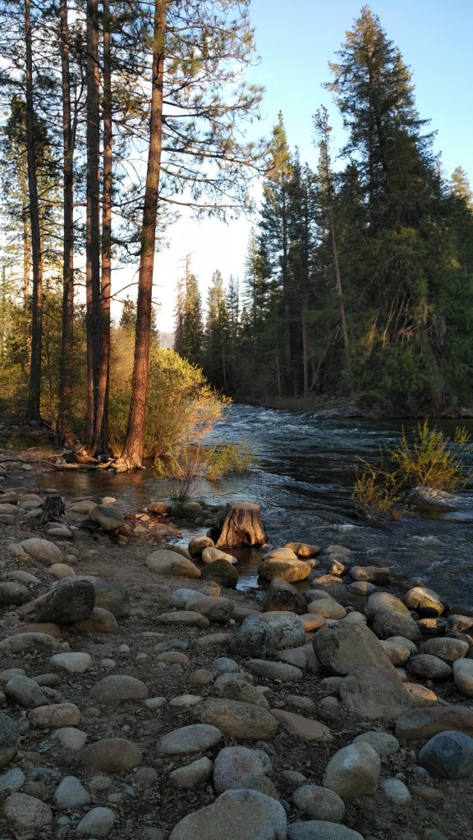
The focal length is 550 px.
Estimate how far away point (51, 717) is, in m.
2.37
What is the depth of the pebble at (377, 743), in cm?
255.5
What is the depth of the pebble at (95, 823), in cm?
176.2
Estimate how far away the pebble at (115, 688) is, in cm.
271.3
